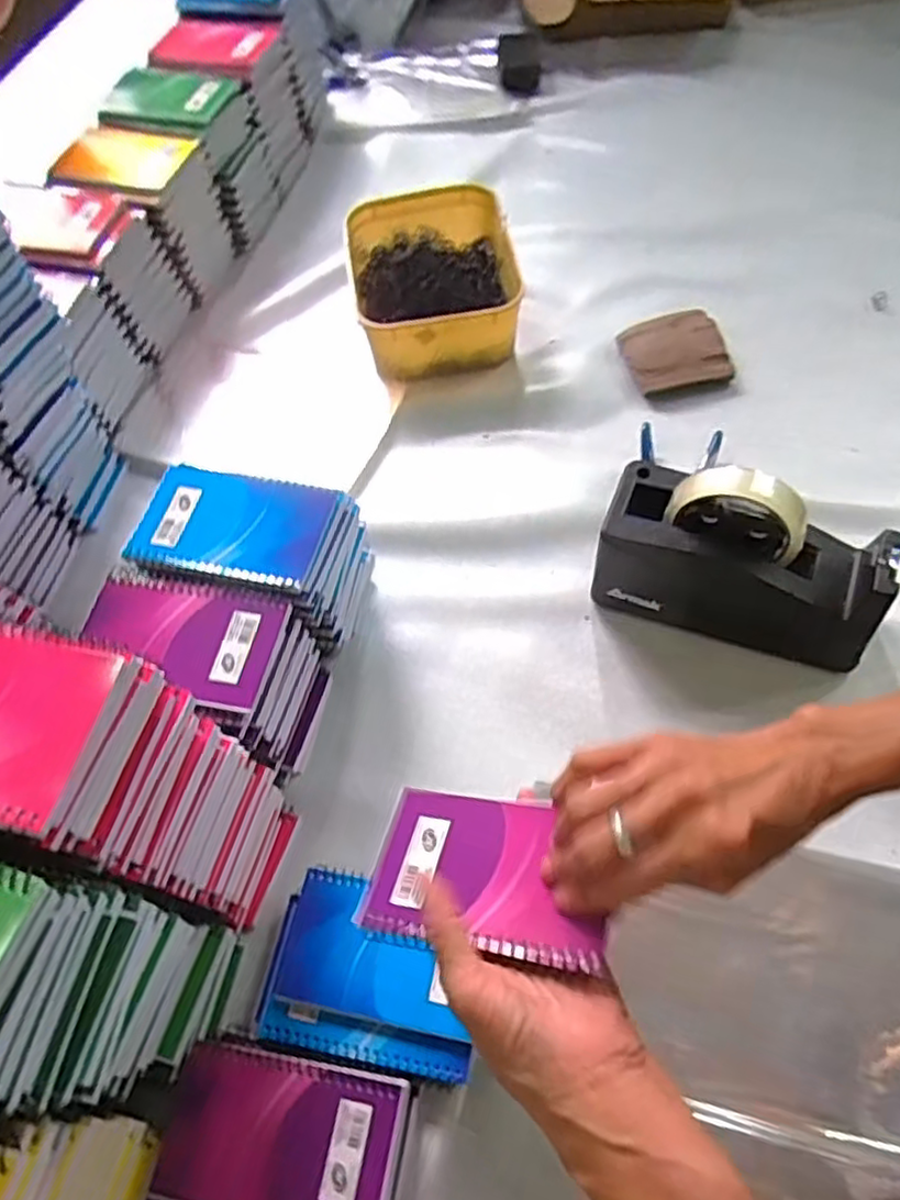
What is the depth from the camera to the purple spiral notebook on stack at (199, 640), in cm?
47.5
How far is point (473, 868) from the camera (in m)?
0.369
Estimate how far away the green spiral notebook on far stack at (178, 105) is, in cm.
77.3
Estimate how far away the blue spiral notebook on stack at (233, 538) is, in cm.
50.7
